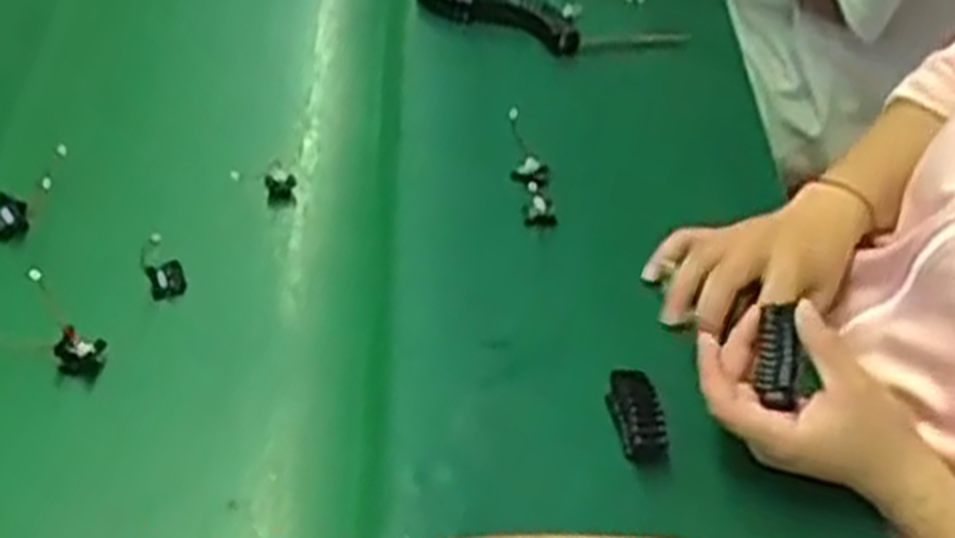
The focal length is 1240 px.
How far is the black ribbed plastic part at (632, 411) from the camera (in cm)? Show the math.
Edges: (622, 368), (653, 464)
True size ≈ 6.1 cm
Size in the image = √((653 − 622)² + (464 − 368)²) = 101 px
Distance from the camera = focal length × true size ÷ size in the image = 1240 × 6.1 ÷ 101 = 74.9 cm
